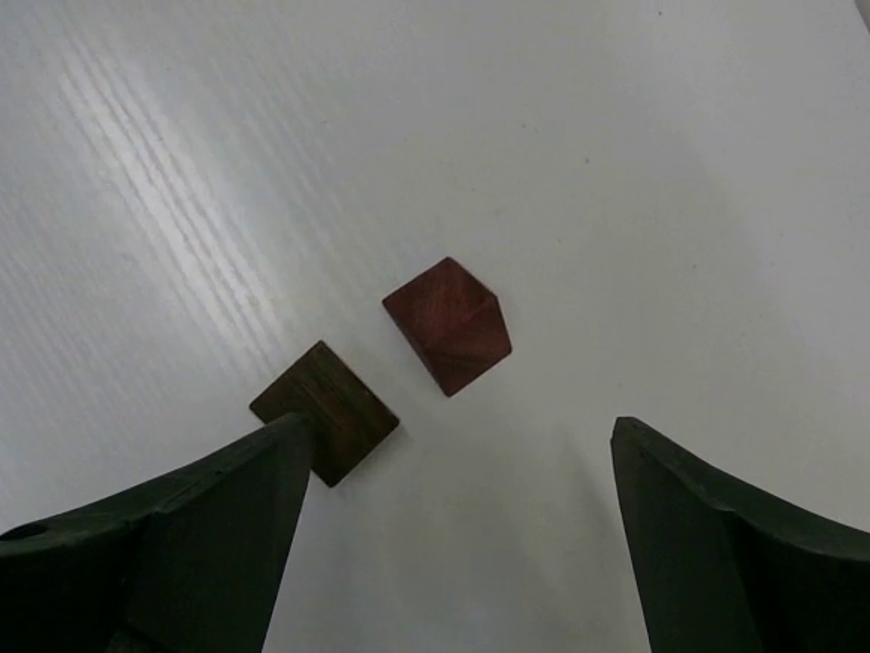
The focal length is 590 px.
Quick check: is the gripper on the right side of the dark brown block located at 325,413? True or false?
True.
Considering the location of the dark brown block located at 325,413, what displacement along the camera's left/right, up/down and forward/back would the red-brown block located at 449,325 need to reach it? Use centimeters.
3.7 cm left, 2.7 cm down, 1.3 cm back.
